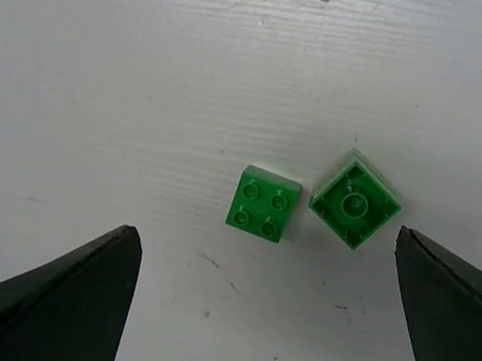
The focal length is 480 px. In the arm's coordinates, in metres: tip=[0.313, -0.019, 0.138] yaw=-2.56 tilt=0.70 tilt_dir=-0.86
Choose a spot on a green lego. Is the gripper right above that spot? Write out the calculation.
Green lego: at (267, 195)
Spot straight below the gripper: (301, 171)
Gap right in the picture: about -0.017 m
Gap up in the picture: about -0.011 m
Picture right, in the arm's axes = (cos(yaw), sin(yaw)) = (cos(-2.56), sin(-2.56)) = (-0.836, -0.549)
Picture up, in the arm's axes = (-sin(yaw), cos(yaw)) = (0.549, -0.836)
Move = gap right * picture right + gap up * picture up = -0.017 * (-0.836, -0.549) + (-0.011) * (0.549, -0.836) = (0.008, 0.019) m
Goal = tip + move = (0.313, -0.019) + (0.008, 0.019) = (0.321, 0.000) m
Length of the move = sqrt(0.008^2 + 0.019^2) = 0.021 m
Lined up (within 0.02 m)? 0.021 >= 0.02, so no
